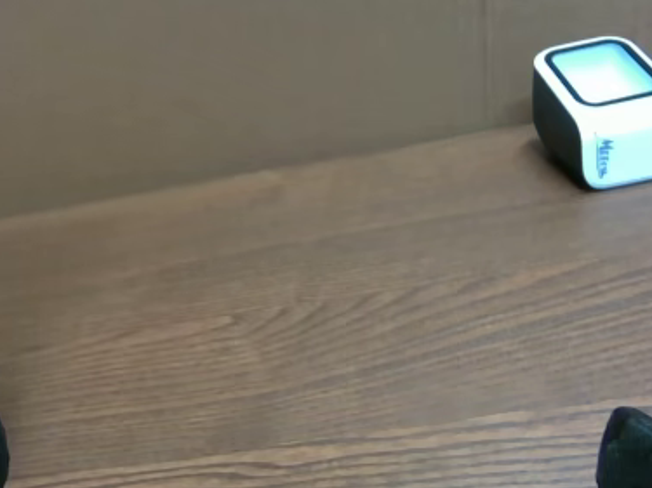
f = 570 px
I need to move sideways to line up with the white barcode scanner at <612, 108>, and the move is 24.7 cm to the right.
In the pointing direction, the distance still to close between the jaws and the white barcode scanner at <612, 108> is 36.6 cm.
